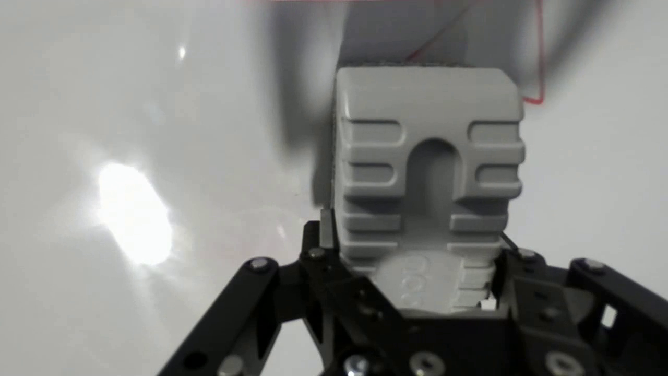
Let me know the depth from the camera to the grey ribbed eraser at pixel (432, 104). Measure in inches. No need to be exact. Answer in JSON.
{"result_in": 4}
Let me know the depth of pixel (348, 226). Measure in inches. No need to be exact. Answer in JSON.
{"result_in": 5}
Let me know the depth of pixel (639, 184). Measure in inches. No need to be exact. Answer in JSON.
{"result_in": 8}
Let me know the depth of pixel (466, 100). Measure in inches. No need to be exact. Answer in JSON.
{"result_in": 4}
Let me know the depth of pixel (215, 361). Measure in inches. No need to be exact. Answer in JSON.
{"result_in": 3}
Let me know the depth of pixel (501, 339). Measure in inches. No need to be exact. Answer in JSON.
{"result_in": 3}
